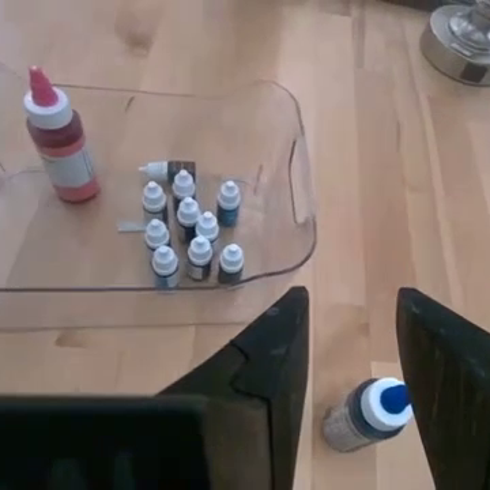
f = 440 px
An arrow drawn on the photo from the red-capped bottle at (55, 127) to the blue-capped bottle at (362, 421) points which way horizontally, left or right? right
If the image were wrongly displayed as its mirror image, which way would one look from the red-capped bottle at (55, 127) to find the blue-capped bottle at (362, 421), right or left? left
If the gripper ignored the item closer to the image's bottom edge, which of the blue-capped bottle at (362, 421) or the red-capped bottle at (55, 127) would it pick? the red-capped bottle
